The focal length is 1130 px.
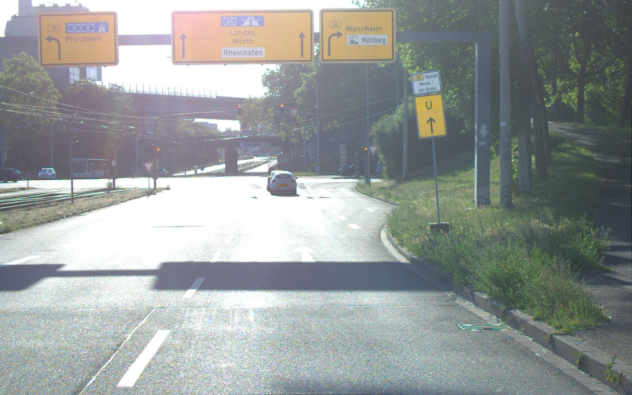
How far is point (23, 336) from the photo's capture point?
10734mm

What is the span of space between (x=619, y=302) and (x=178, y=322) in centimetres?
464

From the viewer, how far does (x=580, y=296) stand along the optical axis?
11774 millimetres

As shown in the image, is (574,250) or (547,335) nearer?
(547,335)

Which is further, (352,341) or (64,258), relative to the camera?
(64,258)

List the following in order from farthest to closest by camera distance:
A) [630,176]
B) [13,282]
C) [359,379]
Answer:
[630,176] > [13,282] > [359,379]

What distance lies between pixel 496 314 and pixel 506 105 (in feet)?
89.2

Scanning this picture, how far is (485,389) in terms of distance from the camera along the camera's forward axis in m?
8.13

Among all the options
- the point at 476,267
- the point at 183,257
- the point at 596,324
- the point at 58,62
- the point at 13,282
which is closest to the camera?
the point at 596,324

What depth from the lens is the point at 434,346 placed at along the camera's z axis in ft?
33.3

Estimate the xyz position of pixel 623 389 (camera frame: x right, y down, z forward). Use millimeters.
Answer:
(2177, 1369, 7919)

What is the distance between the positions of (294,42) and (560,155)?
25961 millimetres

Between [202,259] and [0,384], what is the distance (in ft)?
40.0

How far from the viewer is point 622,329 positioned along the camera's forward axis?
33.1ft

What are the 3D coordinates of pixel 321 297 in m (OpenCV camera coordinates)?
(0.09, 1.31, 14.29)

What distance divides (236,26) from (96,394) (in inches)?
1125

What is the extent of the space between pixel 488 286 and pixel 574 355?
356cm

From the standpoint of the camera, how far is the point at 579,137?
7186cm

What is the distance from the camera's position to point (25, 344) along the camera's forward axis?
10089mm

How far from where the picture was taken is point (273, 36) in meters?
35.7

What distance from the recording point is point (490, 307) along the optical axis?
13018mm

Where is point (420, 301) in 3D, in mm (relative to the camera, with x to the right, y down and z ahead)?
(1313, 1329, 13947)
